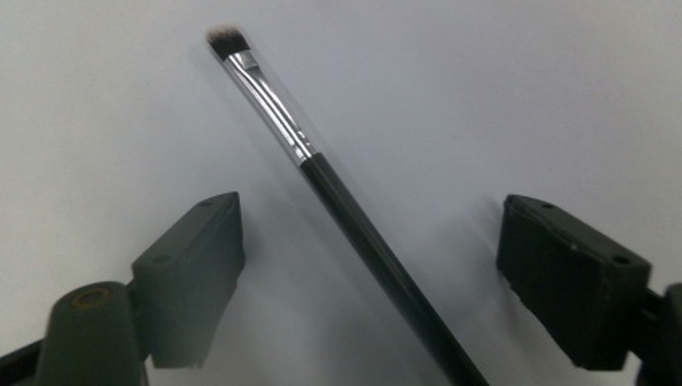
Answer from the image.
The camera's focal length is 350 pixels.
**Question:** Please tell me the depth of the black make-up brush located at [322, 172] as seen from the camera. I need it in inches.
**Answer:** 4.0 in.

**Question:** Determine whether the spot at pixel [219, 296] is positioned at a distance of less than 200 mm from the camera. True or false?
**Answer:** True.

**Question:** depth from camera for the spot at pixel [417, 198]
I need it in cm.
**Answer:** 10.5 cm.

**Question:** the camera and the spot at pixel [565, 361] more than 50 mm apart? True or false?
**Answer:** True.

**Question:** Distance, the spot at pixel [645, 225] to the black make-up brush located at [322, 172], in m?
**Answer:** 0.098 m.

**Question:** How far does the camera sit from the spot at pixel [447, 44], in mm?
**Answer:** 111 mm.

